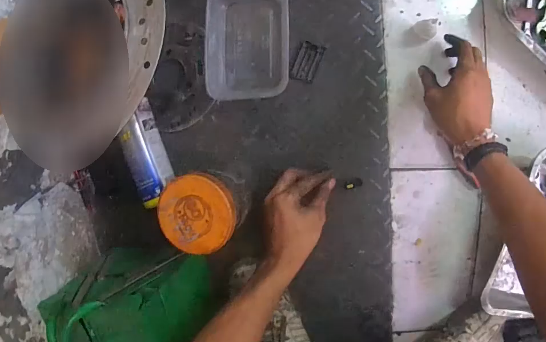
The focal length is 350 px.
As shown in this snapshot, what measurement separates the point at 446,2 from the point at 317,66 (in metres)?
0.225

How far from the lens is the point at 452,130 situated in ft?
1.259

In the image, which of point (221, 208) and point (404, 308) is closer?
point (221, 208)

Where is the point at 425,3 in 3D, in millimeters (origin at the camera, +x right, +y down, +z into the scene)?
(215, -263, 457)

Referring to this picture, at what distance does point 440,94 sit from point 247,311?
1.183 feet

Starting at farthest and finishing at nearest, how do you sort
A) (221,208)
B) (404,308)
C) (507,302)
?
(404,308)
(507,302)
(221,208)

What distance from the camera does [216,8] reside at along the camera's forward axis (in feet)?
1.687

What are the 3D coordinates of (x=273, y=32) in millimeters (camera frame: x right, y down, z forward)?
(-7, -210, 506)

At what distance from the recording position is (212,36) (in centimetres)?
51.8

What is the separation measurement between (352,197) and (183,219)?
10.37 inches

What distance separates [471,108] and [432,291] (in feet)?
1.077

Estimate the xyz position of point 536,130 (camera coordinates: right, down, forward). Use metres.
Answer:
(0.415, -0.079, 0.448)

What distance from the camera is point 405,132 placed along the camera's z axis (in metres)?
0.498

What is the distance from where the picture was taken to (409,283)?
1.753 ft

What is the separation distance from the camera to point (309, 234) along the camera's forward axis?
47.4cm

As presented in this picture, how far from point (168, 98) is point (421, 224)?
0.458 metres

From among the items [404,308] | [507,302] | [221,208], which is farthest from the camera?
[404,308]

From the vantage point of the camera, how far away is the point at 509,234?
0.309 metres

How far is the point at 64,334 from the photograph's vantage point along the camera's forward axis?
342 millimetres

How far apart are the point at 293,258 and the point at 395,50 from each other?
336 millimetres

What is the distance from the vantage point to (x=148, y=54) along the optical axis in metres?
0.277

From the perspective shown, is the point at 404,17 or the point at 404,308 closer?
the point at 404,17
